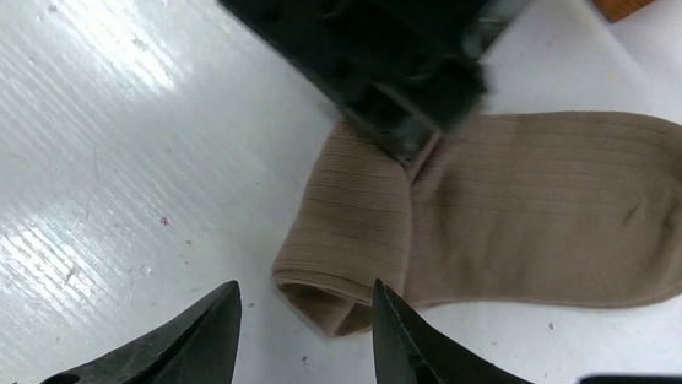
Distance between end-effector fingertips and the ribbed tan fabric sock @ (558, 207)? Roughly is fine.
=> around 13 cm
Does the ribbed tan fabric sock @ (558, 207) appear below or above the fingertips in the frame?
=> above
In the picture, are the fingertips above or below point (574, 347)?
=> above
